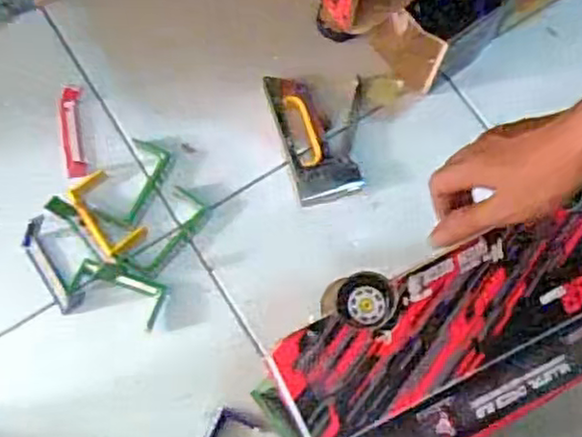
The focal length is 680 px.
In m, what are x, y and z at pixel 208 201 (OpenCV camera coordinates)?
(-0.101, -0.020, 0.827)

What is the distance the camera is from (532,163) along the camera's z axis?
1.474 ft

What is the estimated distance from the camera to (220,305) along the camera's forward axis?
79.4cm

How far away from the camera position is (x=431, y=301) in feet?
1.730

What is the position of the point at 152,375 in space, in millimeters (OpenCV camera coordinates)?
(-156, 177, 768)

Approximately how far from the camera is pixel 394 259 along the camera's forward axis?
0.821m

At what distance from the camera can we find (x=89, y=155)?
814mm

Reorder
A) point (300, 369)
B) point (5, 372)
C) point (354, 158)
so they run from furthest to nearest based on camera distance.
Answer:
point (354, 158), point (5, 372), point (300, 369)

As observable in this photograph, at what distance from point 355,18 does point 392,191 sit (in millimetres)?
213

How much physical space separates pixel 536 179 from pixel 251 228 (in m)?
0.433

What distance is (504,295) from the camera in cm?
53.1

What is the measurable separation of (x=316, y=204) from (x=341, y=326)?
1.048ft

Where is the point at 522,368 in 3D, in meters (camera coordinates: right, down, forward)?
(0.179, 0.115, 0.521)

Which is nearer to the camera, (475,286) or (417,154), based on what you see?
(475,286)

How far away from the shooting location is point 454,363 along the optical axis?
519 mm

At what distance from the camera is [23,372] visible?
29.81 inches

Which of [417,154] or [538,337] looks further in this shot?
[417,154]

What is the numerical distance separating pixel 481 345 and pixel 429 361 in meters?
0.042

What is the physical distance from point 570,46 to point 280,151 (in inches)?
17.51

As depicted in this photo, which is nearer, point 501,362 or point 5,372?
point 501,362

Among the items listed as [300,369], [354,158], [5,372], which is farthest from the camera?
[354,158]

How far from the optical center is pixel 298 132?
0.847 metres

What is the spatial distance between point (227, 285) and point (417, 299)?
32.7cm
